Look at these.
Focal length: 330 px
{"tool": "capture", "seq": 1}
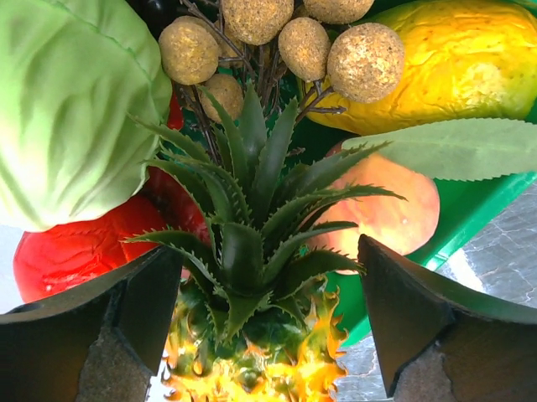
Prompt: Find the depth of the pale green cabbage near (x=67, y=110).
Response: 9 cm, roughly.

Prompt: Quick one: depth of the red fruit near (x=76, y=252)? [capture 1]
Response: Approximately 15 cm.

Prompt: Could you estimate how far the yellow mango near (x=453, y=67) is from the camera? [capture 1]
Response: Estimated at 12 cm.

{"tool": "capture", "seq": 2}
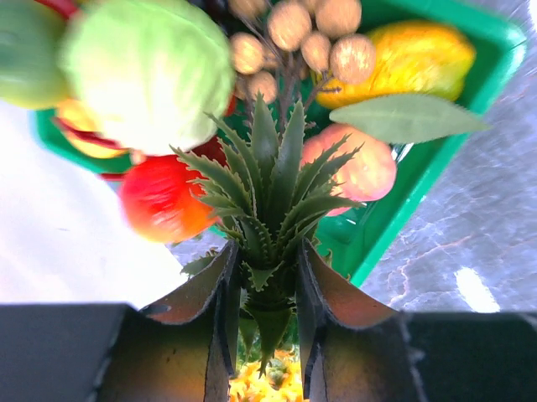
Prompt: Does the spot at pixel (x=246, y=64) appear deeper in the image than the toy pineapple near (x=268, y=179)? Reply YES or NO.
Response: YES.

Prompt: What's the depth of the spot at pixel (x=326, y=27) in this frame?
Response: It's 21 cm away.

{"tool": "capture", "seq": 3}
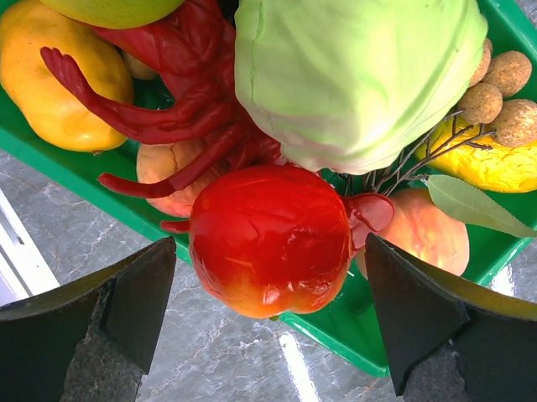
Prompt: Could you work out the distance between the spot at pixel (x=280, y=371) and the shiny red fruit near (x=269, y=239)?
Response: ~26 cm

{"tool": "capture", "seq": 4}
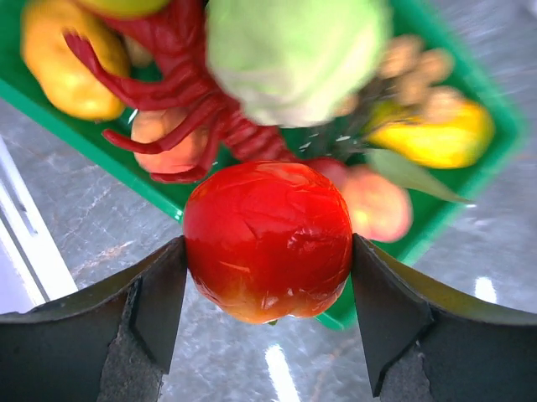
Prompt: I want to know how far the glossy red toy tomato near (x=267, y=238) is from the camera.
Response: The glossy red toy tomato near (x=267, y=238) sits about 12 cm away.

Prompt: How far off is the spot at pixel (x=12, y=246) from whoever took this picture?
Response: 31 cm, roughly.

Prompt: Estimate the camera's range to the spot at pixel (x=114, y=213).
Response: 31 cm, roughly.

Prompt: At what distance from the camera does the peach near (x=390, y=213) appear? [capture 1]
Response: The peach near (x=390, y=213) sits about 16 cm away.

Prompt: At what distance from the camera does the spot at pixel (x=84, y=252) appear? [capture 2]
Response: Its depth is about 45 cm.

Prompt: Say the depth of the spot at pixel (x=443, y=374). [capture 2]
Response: About 3 cm from the camera.

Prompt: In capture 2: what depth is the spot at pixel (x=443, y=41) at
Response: The spot at pixel (x=443, y=41) sits about 20 cm away.

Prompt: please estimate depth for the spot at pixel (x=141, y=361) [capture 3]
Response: The camera is 11 cm from the spot at pixel (x=141, y=361).

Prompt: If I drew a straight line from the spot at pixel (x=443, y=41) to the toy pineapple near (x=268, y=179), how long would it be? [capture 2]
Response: My estimate is 16 cm.

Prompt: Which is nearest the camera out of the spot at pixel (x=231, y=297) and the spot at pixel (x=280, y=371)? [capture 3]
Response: The nearer one is the spot at pixel (x=231, y=297).

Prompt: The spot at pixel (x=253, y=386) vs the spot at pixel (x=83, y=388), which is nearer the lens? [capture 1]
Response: The spot at pixel (x=83, y=388), by the look of it.

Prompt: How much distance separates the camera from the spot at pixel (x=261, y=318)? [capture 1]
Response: Around 15 cm.

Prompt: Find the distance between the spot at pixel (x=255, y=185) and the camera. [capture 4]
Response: 13 cm.

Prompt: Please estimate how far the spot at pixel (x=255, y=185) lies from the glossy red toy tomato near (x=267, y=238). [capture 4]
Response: 2 cm or so.

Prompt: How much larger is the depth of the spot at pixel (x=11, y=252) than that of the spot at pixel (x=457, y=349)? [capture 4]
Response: My estimate is 25 cm.

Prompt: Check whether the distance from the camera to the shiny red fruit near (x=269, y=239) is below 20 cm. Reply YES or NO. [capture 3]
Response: YES.

